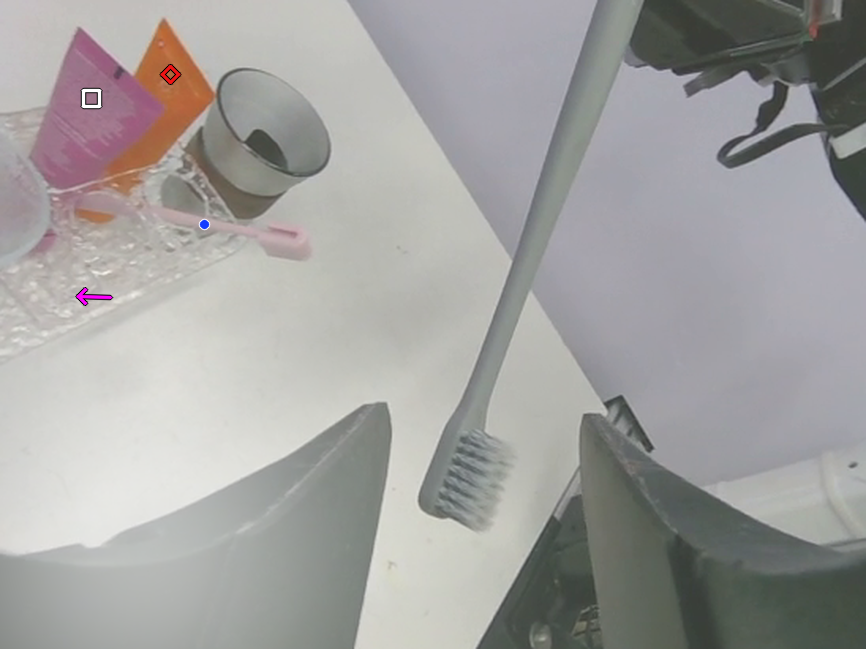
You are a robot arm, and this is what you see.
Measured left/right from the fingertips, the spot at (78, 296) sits 26.1 cm to the left.
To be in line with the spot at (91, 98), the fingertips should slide 19.4 cm to the left.
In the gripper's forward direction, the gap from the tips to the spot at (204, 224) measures 20.8 cm.
